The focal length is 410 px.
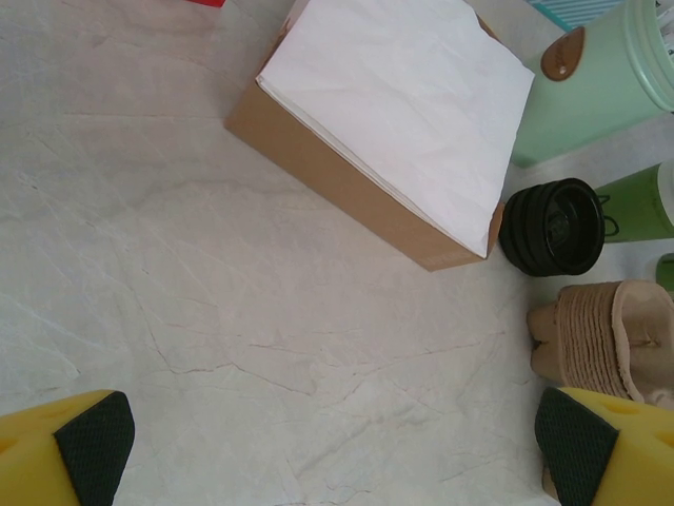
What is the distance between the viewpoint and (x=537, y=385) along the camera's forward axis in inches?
15.87

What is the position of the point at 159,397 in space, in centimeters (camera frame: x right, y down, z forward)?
(-9.7, 8.1, 23.3)

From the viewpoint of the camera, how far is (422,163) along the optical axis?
0.944 feet

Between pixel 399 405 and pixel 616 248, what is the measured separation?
405mm

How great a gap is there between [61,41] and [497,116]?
313 mm

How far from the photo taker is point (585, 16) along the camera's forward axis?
57.5 centimetres

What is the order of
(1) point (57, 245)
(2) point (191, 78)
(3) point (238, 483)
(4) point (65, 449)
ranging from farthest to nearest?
1. (2) point (191, 78)
2. (3) point (238, 483)
3. (1) point (57, 245)
4. (4) point (65, 449)

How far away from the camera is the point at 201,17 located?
0.943 ft

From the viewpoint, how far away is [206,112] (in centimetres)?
27.7

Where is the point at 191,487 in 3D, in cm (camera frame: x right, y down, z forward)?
(-7.9, 13.2, 23.2)

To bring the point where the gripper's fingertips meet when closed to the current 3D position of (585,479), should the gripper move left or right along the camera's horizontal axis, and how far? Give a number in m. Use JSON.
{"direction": "right", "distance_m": 0.047}

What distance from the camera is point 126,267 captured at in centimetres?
23.6

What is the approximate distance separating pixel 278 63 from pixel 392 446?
0.27 m

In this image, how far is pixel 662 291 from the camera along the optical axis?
1.192 ft

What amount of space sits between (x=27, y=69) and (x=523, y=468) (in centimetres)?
47.8

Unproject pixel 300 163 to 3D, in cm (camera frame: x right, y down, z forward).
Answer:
(-2.1, -6.2, 28.3)

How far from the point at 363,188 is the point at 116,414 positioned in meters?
0.22

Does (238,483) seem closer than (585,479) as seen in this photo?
No

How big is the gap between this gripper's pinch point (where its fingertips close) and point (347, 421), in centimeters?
21.4

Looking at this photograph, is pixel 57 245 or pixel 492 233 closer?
pixel 57 245

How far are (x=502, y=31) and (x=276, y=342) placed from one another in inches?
17.82

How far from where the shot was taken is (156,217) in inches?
9.80

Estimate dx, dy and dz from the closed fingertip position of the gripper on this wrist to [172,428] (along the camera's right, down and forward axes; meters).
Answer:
(-0.091, 0.064, 0.140)

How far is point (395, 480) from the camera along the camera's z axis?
0.30 meters

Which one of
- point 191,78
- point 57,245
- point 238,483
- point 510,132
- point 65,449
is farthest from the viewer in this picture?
point 510,132

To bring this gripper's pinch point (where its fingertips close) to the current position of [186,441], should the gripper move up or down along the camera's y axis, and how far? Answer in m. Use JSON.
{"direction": "down", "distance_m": 0.072}

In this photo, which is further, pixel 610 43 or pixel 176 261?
pixel 610 43
